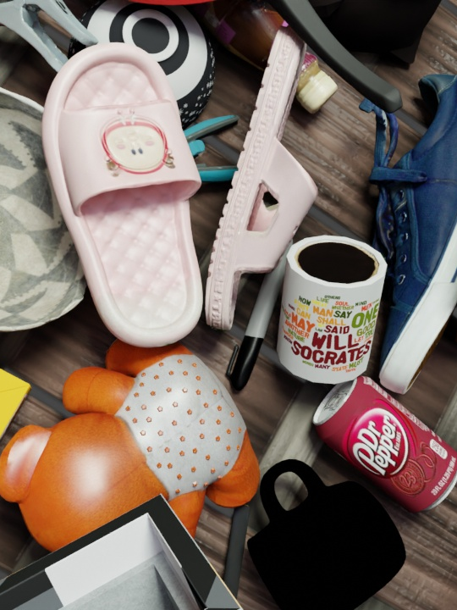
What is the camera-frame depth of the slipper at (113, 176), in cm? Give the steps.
Opposite edges: (84, 49), (178, 341)
Real size across the line of sight ≈ 21.8 cm
Size in the image = √((178 − 84)² + (341 − 49)²) = 307 px
Focal length ≈ 780 px
Depth = focal length × real size / size in the image = 780 × 21.8 / 307 = 55.4 cm
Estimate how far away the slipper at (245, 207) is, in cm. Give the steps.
Opposite edges: (303, 42), (218, 329)
Real size across the line of sight ≈ 23.2 cm
Size in the image = √((303 − 218)² + (329 − 42)²) = 299 px
Depth = focal length × real size / size in the image = 780 × 23.2 / 299 = 60.5 cm
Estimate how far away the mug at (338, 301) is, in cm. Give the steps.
Opposite edges: (332, 235), (332, 384)
Real size across the line of sight ≈ 11.8 cm
Size in the image = 384 − 235 = 149 px
Depth = focal length × real size / size in the image = 780 × 11.8 / 149 = 61.8 cm
